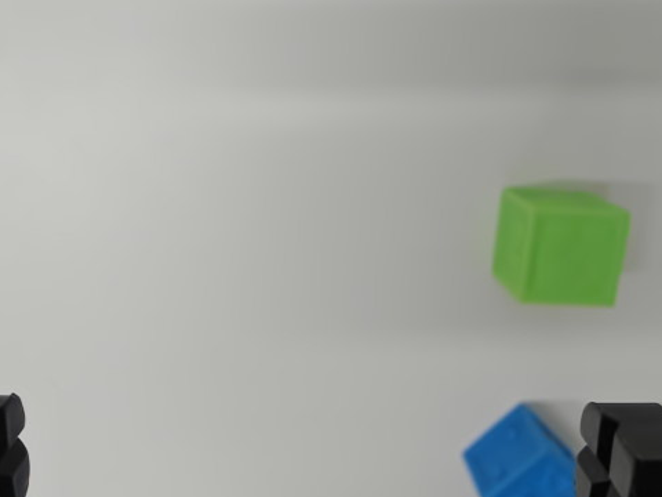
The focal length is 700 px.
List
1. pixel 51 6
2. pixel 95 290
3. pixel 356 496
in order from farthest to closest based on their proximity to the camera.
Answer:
pixel 356 496
pixel 95 290
pixel 51 6

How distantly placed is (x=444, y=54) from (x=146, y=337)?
0.831 feet

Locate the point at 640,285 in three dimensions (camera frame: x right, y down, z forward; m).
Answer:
(0.196, 0.023, 0.449)

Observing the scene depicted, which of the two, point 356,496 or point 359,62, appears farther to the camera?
point 356,496

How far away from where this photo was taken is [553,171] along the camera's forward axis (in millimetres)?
429

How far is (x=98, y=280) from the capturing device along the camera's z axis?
43.4 centimetres

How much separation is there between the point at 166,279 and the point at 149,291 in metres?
0.013

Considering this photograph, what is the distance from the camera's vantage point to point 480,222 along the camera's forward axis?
0.436m

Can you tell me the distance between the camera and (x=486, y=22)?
1.331ft

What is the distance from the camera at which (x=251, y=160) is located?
419mm

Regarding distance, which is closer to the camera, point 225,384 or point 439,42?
point 439,42

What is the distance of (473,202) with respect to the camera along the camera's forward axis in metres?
0.432

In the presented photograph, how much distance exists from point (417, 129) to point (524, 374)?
0.578ft

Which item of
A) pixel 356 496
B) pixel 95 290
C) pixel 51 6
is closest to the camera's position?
pixel 51 6

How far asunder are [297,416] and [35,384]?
0.557 feet

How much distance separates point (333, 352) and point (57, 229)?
18.8 cm

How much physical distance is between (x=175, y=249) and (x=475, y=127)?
0.647ft

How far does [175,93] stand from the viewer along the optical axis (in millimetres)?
407

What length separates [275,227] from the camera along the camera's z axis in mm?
430

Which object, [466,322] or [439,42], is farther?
[466,322]

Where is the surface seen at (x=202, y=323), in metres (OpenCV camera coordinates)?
(-0.082, 0.048, 0.444)

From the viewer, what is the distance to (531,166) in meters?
0.428

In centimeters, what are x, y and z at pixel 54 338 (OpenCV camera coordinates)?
(-17.5, 5.7, 44.2)
